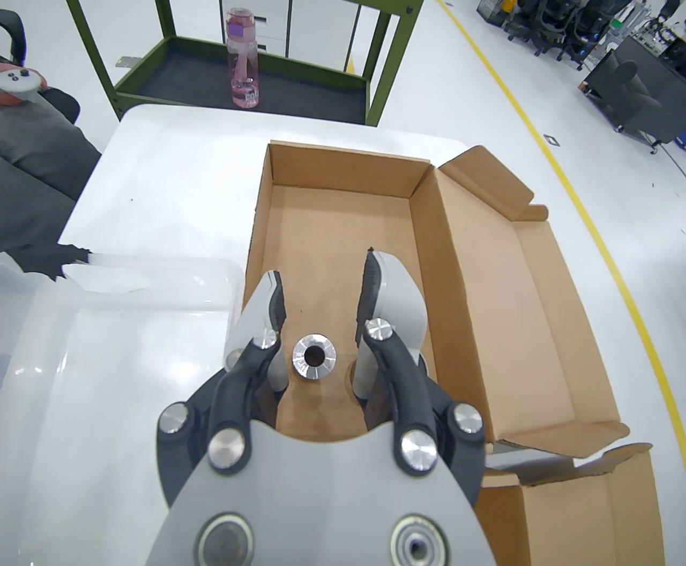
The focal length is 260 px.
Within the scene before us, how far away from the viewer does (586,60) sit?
2.89 metres

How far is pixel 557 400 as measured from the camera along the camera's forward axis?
289mm

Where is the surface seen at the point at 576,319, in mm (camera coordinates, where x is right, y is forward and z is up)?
(353, 348, -67)

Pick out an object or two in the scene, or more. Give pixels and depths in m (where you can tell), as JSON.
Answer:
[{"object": "short silver metal sleeve", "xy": [313, 357], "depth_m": 0.233}, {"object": "clear plastic bin", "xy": [107, 332]}, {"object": "green cart", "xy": [160, 54], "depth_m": 0.737}, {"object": "pink bottle", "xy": [245, 59], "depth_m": 0.623}]

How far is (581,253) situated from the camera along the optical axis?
129.7cm

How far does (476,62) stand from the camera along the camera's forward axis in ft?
7.07

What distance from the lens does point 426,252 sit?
0.33 metres

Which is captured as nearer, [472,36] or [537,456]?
[537,456]

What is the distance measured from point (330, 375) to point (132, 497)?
201 mm

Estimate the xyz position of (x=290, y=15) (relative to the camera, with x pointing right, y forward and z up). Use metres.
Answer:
(-0.248, 1.372, 1.477)

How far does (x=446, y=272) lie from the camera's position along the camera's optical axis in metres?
0.29

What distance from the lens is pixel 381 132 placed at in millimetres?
452

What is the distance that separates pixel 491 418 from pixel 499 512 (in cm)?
8.1

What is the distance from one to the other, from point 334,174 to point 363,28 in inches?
104.32

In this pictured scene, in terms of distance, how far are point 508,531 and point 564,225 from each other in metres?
1.73

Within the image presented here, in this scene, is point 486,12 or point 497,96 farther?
point 486,12

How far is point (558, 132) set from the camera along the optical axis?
1.86 metres

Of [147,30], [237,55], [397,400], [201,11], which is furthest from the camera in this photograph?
[201,11]
